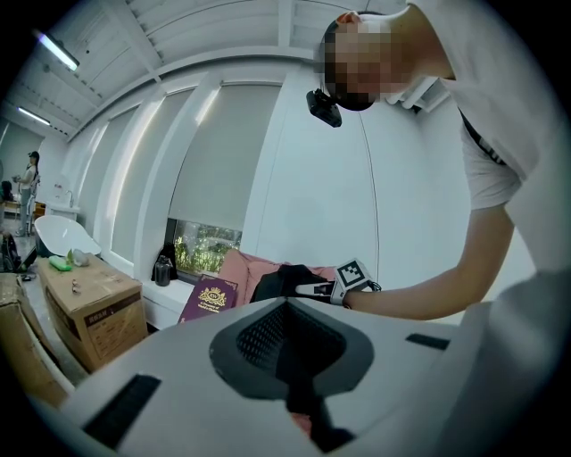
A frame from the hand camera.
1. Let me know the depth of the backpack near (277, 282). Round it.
42 centimetres
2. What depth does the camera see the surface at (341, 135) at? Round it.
83 centimetres
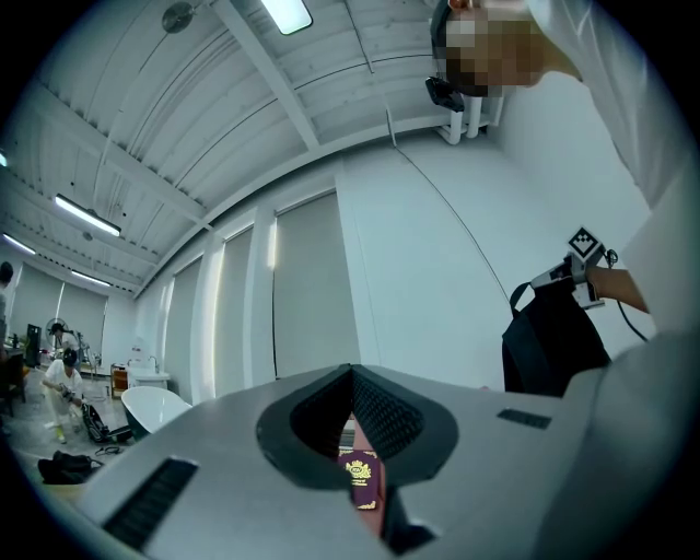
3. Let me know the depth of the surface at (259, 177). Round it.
140 centimetres
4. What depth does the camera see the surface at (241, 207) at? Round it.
173 centimetres
